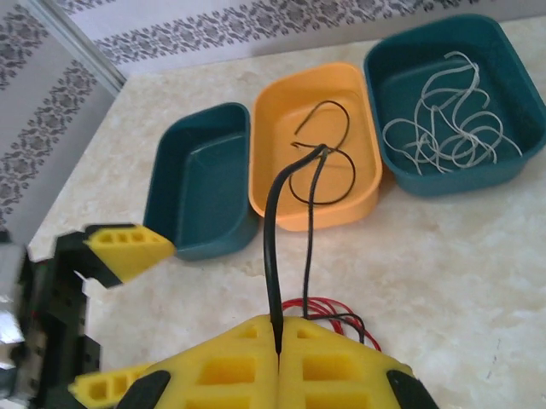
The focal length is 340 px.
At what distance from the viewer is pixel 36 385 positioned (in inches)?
7.86

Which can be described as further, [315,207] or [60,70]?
[60,70]

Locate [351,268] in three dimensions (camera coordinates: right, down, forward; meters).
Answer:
(0.093, 0.072, 0.399)

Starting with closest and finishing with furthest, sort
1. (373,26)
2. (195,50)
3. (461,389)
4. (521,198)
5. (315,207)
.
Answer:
(461,389)
(521,198)
(315,207)
(373,26)
(195,50)

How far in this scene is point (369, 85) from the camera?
0.43 metres

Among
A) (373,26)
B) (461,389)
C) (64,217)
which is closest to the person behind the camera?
(461,389)

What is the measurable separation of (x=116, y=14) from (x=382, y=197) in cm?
64.9

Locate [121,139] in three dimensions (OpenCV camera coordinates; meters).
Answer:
(-0.325, -0.148, 0.716)

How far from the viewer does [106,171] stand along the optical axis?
68.1cm

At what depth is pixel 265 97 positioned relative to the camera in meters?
0.51

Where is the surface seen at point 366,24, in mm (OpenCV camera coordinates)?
(154, -305, 552)

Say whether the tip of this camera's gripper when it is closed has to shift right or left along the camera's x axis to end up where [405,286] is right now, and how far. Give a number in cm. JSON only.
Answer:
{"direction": "right", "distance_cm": 14.5}

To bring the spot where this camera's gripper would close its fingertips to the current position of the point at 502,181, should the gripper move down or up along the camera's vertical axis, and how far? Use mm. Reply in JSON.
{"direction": "up", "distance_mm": 65}

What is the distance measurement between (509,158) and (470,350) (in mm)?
220

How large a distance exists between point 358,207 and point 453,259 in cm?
11.5

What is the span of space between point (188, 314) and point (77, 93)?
2.076 ft

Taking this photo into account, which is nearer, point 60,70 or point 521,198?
point 521,198

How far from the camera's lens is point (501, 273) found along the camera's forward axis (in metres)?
0.34

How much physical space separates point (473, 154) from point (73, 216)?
0.68m

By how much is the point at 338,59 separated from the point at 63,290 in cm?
53.7

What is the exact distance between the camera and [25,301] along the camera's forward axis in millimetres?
208

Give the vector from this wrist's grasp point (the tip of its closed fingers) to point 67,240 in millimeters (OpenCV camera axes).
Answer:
(-159, -10, 164)

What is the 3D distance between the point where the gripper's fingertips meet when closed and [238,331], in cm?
1.7

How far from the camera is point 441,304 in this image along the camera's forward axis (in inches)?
13.59

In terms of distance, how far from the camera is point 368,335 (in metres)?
0.35

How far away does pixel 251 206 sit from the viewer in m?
0.43

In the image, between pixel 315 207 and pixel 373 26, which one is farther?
pixel 373 26
